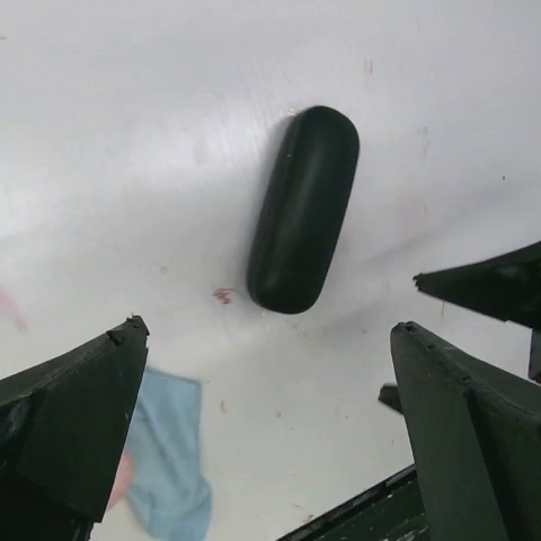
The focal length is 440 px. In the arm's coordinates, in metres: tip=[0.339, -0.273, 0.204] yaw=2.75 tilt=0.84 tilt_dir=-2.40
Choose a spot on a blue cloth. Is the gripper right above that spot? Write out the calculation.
Blue cloth: at (169, 493)
Where the gripper would land: (165, 269)
Offset right in the picture ~ -0.005 m
Offset up in the picture ~ -0.174 m
Picture right, in the arm's axes = (cos(yaw), sin(yaw)) = (cos(2.75), sin(2.75)) = (-0.924, 0.382)
Picture up, in the arm's axes = (-sin(yaw), cos(yaw)) = (-0.382, -0.924)
Move = offset right * picture right + offset up * picture up = -0.005 * (-0.924, 0.382) + (-0.174) * (-0.382, -0.924) = (0.071, 0.159) m
Target = tip + move = (0.339, -0.273) + (0.071, 0.159) = (0.410, -0.114) m
Distance to move = sqrt(0.071**2 + 0.159**2) = 0.174 m
Lined up (within 0.02 m)? 0.174 >= 0.02, so no
